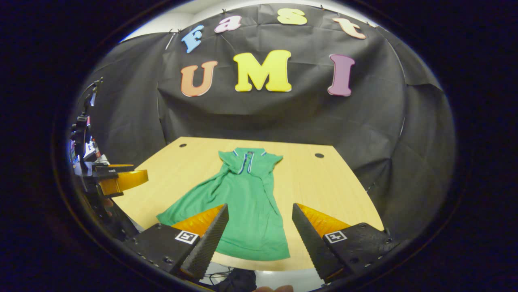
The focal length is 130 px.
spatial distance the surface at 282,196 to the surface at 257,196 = 3.4 inches.
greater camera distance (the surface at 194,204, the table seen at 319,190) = The table seen at 319,190.
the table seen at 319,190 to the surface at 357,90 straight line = 26.6 inches.
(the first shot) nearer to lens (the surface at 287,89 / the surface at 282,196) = The surface at 282,196.
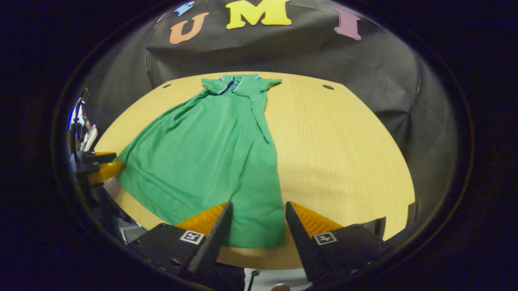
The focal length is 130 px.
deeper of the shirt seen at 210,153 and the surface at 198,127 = The surface at 198,127.
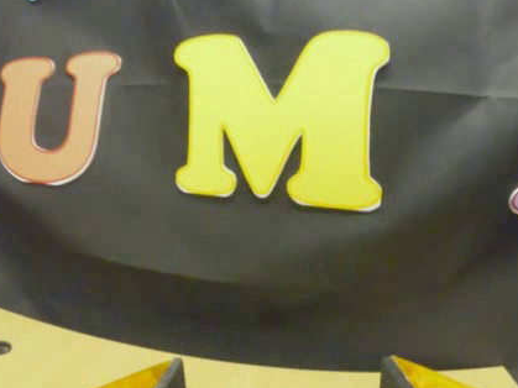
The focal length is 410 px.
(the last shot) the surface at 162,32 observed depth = 25.6 inches.
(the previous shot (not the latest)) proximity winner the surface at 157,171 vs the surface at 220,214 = The surface at 220,214.
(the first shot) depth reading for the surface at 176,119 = 35.4 inches.
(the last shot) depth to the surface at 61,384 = 21.2 inches.
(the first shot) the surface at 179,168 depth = 20.7 inches.
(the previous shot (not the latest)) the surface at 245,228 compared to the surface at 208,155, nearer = The surface at 245,228.
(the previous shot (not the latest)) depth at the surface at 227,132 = 9.4 inches.
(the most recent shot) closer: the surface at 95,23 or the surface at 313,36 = The surface at 313,36.
